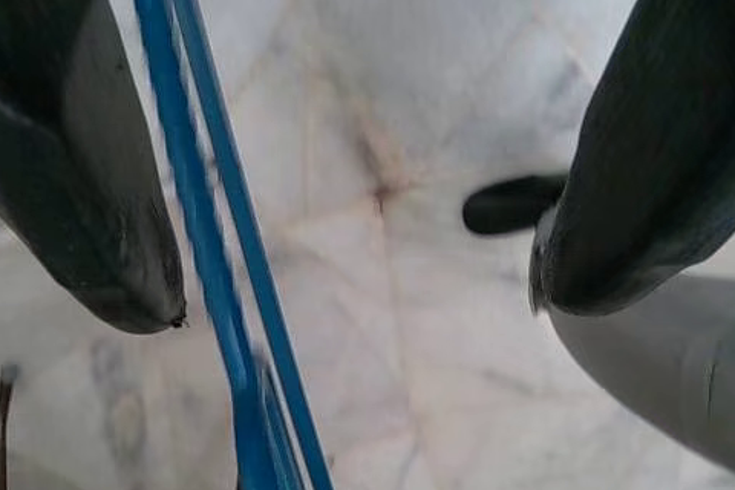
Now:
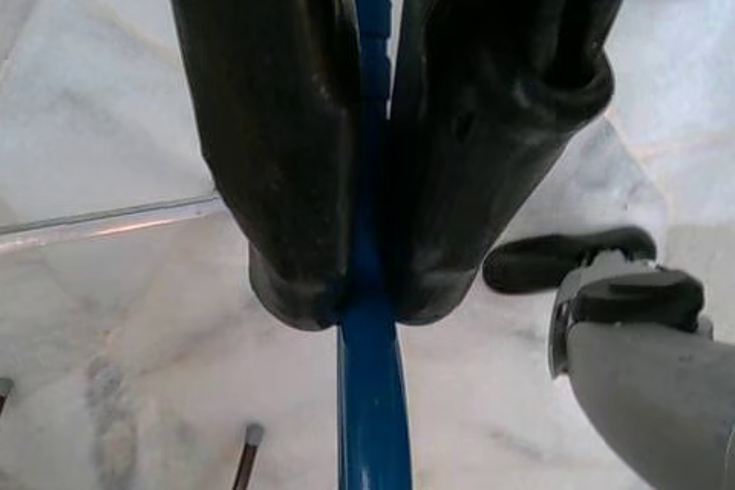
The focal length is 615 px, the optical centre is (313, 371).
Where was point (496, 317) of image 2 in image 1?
[481, 262]
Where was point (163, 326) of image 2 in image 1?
hidden
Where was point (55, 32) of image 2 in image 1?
hidden
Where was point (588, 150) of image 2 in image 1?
[557, 92]
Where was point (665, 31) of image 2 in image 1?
out of view
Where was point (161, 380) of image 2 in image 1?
[163, 352]
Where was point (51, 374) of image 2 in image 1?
[55, 356]
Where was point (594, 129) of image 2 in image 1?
[561, 70]
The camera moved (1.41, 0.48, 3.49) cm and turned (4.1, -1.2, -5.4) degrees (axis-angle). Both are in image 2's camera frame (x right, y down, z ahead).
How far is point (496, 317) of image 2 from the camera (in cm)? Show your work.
Same point in image 1: (481, 262)
Lens distortion: small
Without the rotation = (481, 262) rotated by (-4.1, 1.2, 5.4) degrees = (501, 323)
Shift in y = 323 - 317 = 6 px, too small to triangulate
Depth by eye: about 75.2 cm
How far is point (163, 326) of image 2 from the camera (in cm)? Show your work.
Same point in image 1: hidden, so can't triangulate
Depth by eye: about 83.4 cm
